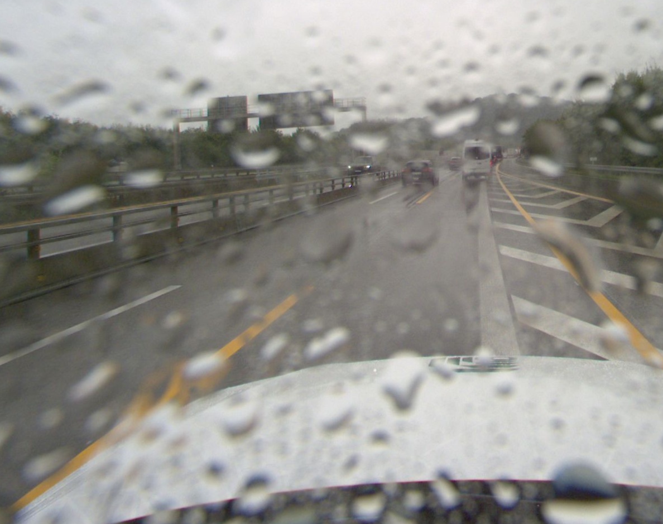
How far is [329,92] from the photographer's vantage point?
64951 millimetres

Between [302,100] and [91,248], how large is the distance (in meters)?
60.6

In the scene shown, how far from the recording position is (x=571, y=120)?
5943 cm

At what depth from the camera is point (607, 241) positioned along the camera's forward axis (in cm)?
879

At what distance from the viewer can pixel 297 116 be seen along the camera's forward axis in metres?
66.4

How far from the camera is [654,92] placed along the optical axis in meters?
32.3

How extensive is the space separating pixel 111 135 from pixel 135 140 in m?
3.35

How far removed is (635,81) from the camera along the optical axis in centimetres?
3818

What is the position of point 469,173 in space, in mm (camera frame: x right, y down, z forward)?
(8499, -5226, 32408)

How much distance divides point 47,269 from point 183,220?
3.01 meters

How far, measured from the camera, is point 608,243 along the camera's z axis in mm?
8562

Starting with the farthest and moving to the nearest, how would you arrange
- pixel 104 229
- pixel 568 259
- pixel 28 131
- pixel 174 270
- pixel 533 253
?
1. pixel 28 131
2. pixel 174 270
3. pixel 104 229
4. pixel 533 253
5. pixel 568 259

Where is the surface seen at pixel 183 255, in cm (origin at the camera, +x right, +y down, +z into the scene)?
(-240, -20, 1044)

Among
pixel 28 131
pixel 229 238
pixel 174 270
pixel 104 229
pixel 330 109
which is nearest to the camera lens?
pixel 104 229

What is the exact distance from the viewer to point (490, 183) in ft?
106

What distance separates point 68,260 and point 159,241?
1.87 meters

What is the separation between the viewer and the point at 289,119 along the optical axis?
6679cm

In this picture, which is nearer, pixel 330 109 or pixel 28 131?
pixel 28 131

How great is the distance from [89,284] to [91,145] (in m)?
57.8

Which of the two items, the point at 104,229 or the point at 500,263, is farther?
the point at 104,229

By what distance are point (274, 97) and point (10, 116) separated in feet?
81.5

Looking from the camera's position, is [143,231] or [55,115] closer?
[143,231]

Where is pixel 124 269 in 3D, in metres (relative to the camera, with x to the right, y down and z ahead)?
(-2.82, 0.02, 8.96)
